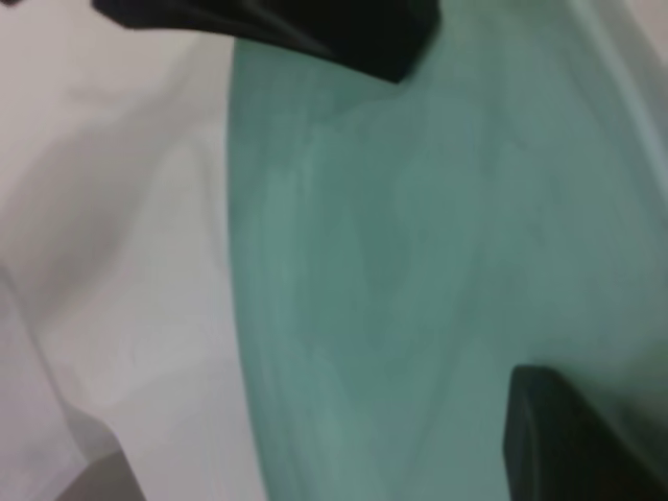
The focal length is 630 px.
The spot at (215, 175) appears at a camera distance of 40.0 centimeters.
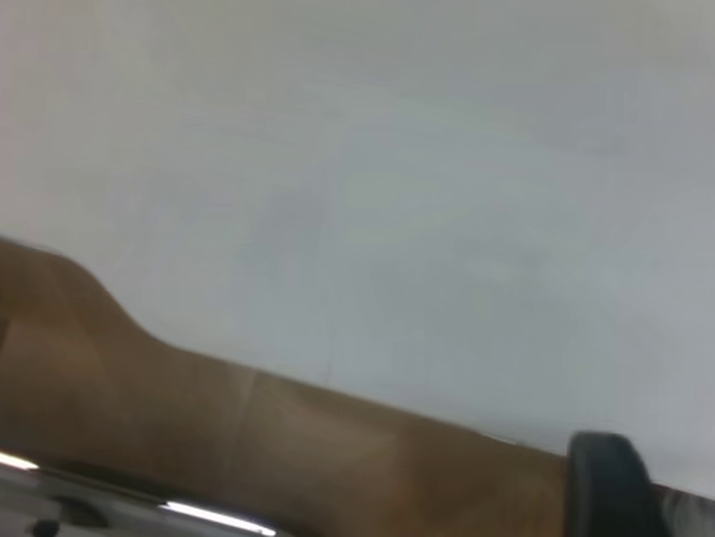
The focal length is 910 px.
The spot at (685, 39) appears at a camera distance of 40.5 centimeters.
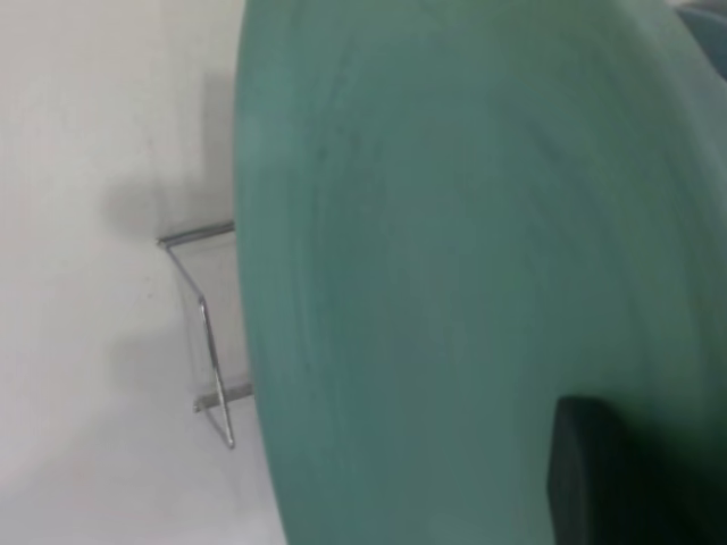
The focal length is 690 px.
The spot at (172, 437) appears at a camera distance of 35.3 centimeters.
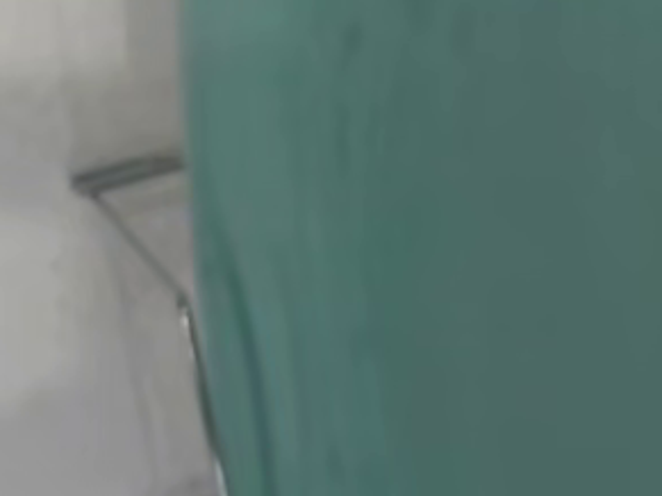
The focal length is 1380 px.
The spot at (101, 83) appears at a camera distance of 32.2 centimeters.
